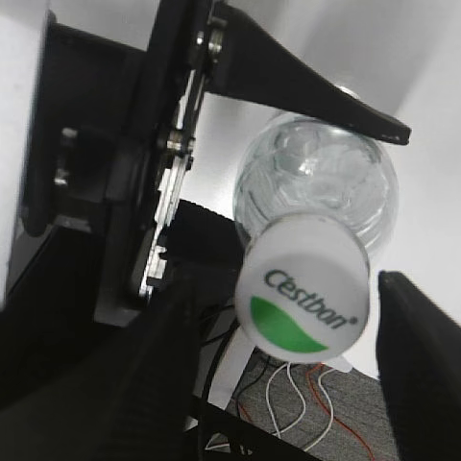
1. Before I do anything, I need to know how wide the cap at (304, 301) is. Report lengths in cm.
~3.0 centimeters.
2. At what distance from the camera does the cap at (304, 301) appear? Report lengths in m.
~0.101 meters.
